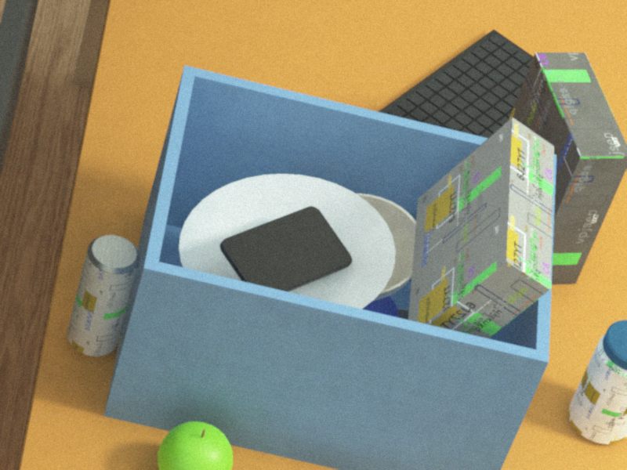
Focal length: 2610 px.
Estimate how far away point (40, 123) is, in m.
4.030
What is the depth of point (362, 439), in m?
2.612
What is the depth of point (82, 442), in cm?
259.5
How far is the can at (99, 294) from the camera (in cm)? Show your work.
Actual size: about 5.2 cm
Endpoints: (78, 289), (128, 302)
Size in pixels = sqrt((128 - 78)^2 + (302 - 289)^2) = 52 px
Depth = focal length * actual size / size in pixels = 2610 * 5.2 / 52 = 261.0 cm
